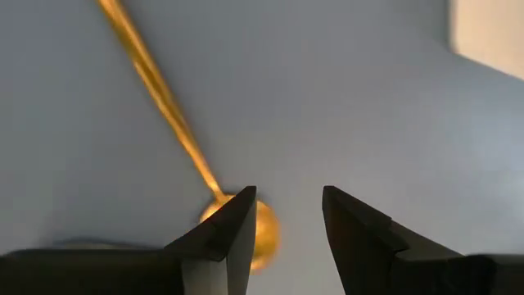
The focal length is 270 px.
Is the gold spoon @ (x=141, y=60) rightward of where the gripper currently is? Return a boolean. false
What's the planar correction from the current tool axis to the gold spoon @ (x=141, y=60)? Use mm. It's 61 mm to the left and 53 mm up in the gripper's frame.
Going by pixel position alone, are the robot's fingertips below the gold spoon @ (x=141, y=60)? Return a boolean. True.
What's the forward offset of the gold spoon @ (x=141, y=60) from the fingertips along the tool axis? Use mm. Something like 18 mm.
